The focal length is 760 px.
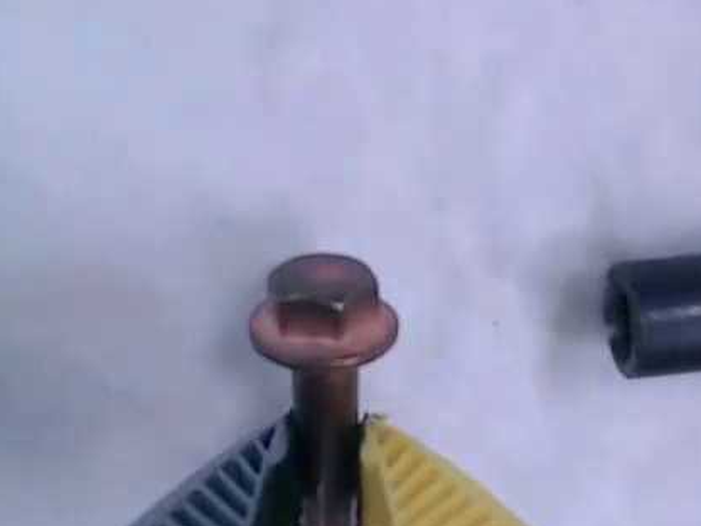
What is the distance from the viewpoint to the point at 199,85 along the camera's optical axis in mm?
115

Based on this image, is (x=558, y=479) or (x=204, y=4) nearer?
(x=204, y=4)

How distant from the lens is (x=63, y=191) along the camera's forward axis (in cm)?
12.0

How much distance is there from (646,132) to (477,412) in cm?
5.3

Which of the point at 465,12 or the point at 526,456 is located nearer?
the point at 465,12

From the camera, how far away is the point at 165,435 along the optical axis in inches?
5.21

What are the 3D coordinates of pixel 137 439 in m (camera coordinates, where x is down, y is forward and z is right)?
(0.031, 0.133, -0.037)

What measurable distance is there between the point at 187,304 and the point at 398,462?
43 mm

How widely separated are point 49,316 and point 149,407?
0.02m

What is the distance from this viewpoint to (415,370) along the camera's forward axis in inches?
5.05

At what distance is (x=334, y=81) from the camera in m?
0.11

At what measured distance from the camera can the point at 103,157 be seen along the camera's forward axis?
11.8 centimetres

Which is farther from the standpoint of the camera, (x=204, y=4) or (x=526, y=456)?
(x=526, y=456)

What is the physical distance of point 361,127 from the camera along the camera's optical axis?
0.12m

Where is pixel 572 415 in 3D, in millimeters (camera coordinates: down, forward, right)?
(27, 131, 39)

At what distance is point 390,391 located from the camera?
0.13m

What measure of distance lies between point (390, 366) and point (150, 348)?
0.04m

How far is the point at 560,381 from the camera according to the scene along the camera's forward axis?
0.424ft

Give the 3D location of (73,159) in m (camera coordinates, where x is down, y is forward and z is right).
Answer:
(-0.015, 0.118, -0.042)

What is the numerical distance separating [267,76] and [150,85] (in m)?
0.02
